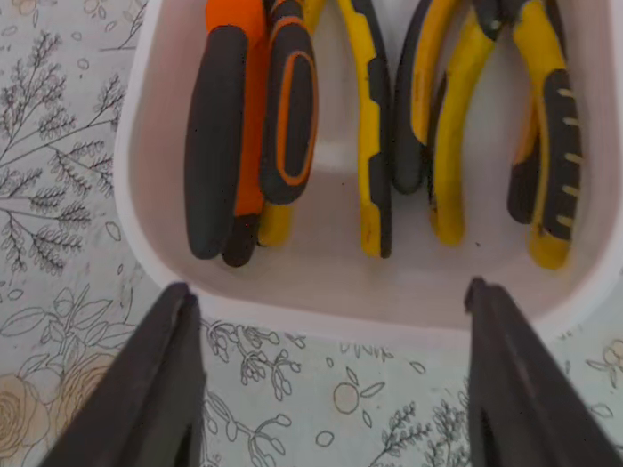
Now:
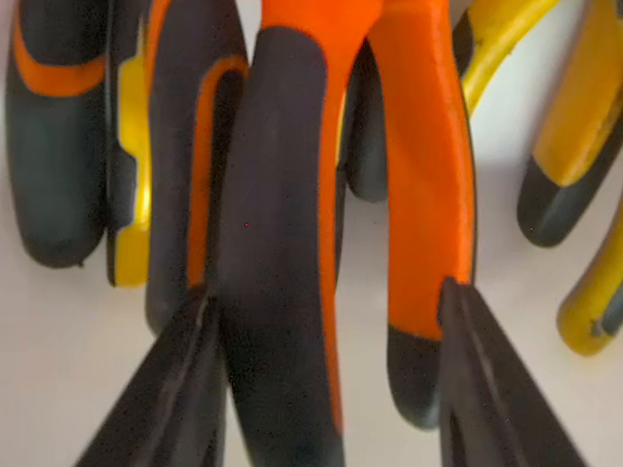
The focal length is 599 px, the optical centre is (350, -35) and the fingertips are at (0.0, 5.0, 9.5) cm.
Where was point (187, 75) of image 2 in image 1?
[283, 56]
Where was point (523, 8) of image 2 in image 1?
[465, 48]
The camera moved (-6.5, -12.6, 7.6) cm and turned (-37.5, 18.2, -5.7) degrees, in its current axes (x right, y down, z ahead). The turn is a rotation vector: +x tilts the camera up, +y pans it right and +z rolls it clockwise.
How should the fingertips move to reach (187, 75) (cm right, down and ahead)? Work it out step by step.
In image 1: (283, 56)
Lens distortion: small
With the camera's turn undone = (283, 56) rotated by (37.5, -18.2, 5.7) degrees = (55, -403)
Parallax in y = -403 - 75 = -478 px
Pixels from centre = -403 - (-35) = -368 px
Depth = (focal length × move down - pixels from centre × move ahead) / parallax = (599 × (-12.6) - (-368) × 7.6) / (-478) = (-7547.4 - (-2796.8)) / (-478) = -4750.6 / (-478) = 9.9 cm
Right of the camera = (x - centre x) × depth / focal length = (187 - 350) × 9.9 / 599 = -2.7 cm
Down from the camera = (y - centre y) × depth / focal length = (75 - (-35)) × 9.9 / 599 = 1.8 cm
From the fingertips = (right, down, depth) - fingertips = (-2.7, 1.8, 9.9) - (0.0, 5.0, 9.5) = (-2.7, -3.2, 0.4) cm
Between the fingers? no
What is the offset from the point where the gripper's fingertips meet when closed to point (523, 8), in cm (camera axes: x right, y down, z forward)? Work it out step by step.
In image 1: (465, 48)
Lens distortion: small
With the camera's turn undone = (465, 48) rotated by (37.5, -18.2, 5.7) degrees = (280, -375)
Parallax in y = -375 - 8 = -383 px
Pixels from centre = -375 - (-35) = -340 px
Depth = (focal length × move down - pixels from centre × move ahead) / parallax = (599 × (-12.6) - (-340) × 7.6) / (-383) = (-7547.4 - (-2584)) / (-383) = -4963.4 / (-383) = 13.0 cm
Right of the camera = (x - centre x) × depth / focal length = (523 - 350) × 13.0 / 599 = 3.8 cm
Down from the camera = (y - centre y) × depth / focal length = (8 - (-35)) × 13.0 / 599 = 0.9 cm
From the fingertips = (right, down, depth) - fingertips = (3.8, 0.9, 13.0) - (0.0, 5.0, 9.5) = (3.8, -4.1, 3.5) cm
Between the fingers? no
